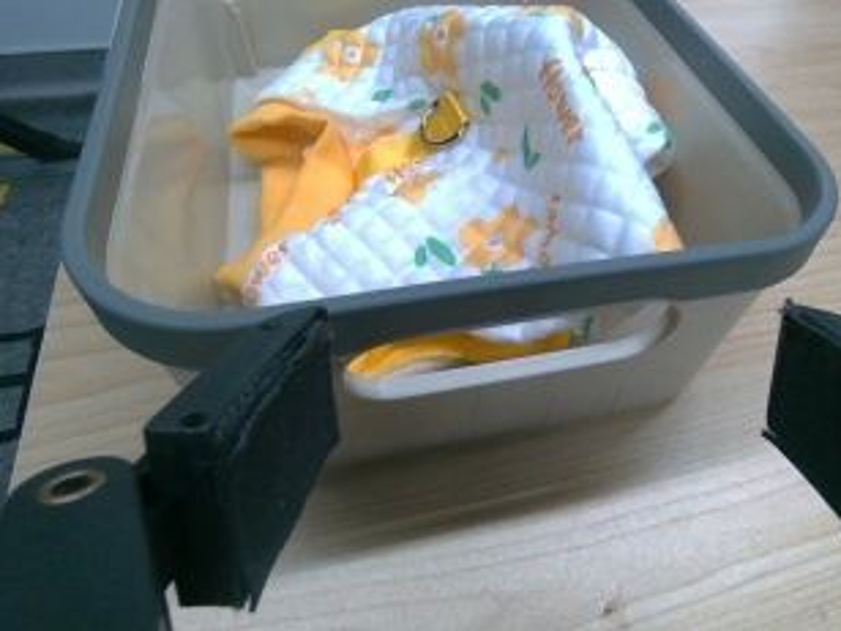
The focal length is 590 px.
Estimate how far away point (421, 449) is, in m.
0.19
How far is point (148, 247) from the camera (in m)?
0.16
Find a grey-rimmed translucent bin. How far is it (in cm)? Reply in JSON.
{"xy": [211, 34], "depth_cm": 28.6}
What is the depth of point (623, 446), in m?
0.21
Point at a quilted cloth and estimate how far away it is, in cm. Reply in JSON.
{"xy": [528, 198], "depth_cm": 19.7}
